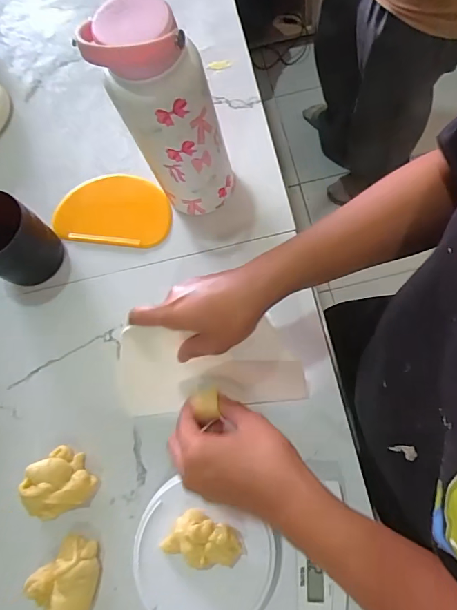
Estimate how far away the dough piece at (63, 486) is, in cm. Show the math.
Edges: (22, 504), (87, 468)
Actual span ≈ 7.5 cm
Span in the image = sqrt((87 - 22)^2 + (504 - 468)^2) = 74 px
Focal length ≈ 430 px
Distance = focal length * actual span / span in the image = 430 * 7.5 / 74 = 43.6 cm
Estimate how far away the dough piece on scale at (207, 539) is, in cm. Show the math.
Edges: (173, 525), (238, 560)
Actual span ≈ 6.5 cm
Span in the image = sqrt((238 - 173)^2 + (560 - 525)^2) = 74 px
Distance = focal length * actual span / span in the image = 430 * 6.5 / 74 = 37.8 cm
